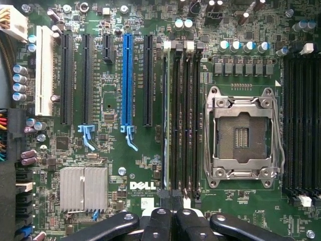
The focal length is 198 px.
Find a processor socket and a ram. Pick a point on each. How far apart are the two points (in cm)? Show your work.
Processor socket: pixel (244, 132), depth ≈ 20.2 cm
Ram: pixel (166, 115), depth ≈ 19.3 cm
Offset across the image ≈ 8.2 cm
Depth offset = 20.2 − 19.3 = 0.9 cm
Distance = √(offset across the image² + depth offset²) = √(8.2² + 0.9²) = 8.2 cm
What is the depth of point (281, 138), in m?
0.203
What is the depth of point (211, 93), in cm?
20.3
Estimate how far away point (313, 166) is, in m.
0.204
